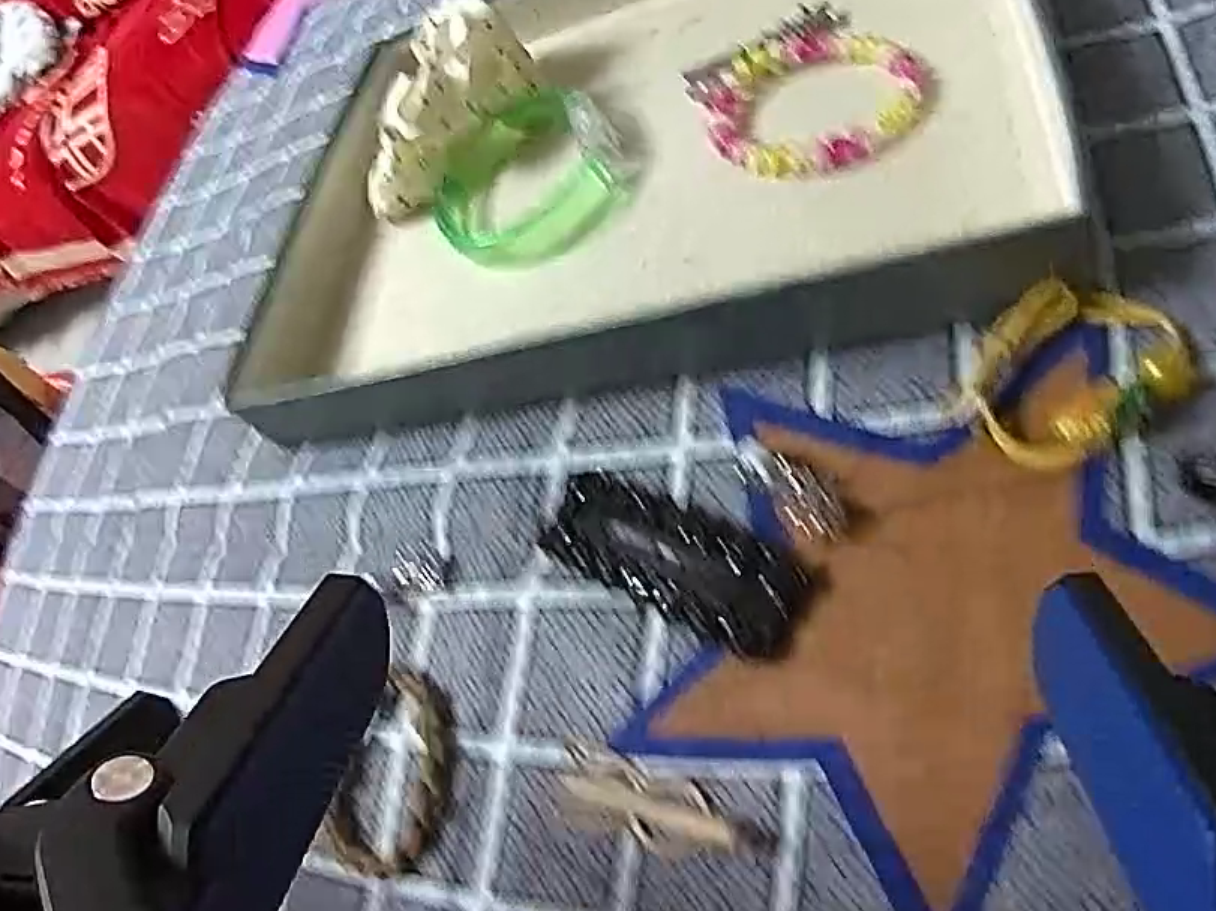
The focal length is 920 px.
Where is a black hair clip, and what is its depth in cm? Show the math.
Location: (711, 574)
Edge pixels: (655, 607), (704, 511)
Apparent size = sqrt((704 - 655)**2 + (607 - 511)**2) = 108 px
True size ~ 2.7 cm
Distance from the camera = focal length * true size / apparent size = 920 * 2.7 / 108 = 23.0 cm
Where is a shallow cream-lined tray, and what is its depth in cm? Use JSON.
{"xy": [735, 243], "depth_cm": 28.3}
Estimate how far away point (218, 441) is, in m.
0.352
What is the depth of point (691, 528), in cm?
22.9
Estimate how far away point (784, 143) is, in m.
0.298
